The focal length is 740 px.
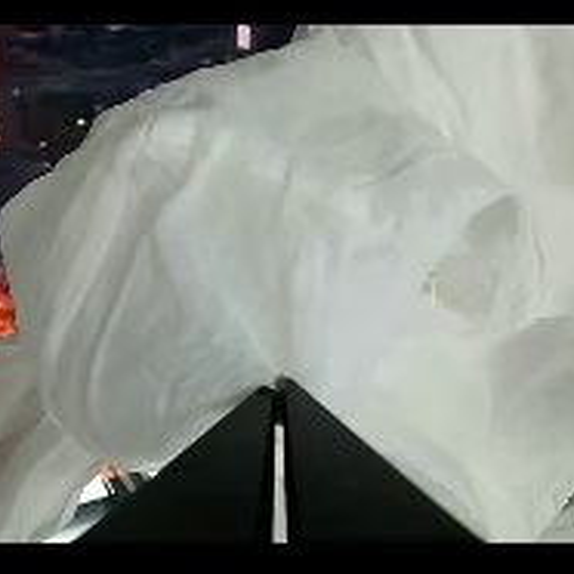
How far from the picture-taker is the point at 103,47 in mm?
261

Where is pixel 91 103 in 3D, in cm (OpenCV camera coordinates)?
(-7.0, -6.6, 26.3)

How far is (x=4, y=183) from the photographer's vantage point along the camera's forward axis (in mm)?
257

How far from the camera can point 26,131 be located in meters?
0.255

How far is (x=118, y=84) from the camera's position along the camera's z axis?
0.266m

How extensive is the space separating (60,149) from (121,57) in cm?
4.0

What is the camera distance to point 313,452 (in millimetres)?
139

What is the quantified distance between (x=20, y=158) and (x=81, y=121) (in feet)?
0.083

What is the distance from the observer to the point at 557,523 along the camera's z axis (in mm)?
485

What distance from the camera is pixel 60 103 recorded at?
0.258 m

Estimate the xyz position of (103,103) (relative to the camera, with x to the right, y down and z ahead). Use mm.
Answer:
(-66, -66, 265)

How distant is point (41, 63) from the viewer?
0.252 metres

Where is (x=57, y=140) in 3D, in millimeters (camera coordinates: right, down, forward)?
(-81, -52, 261)

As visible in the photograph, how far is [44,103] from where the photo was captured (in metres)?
0.256
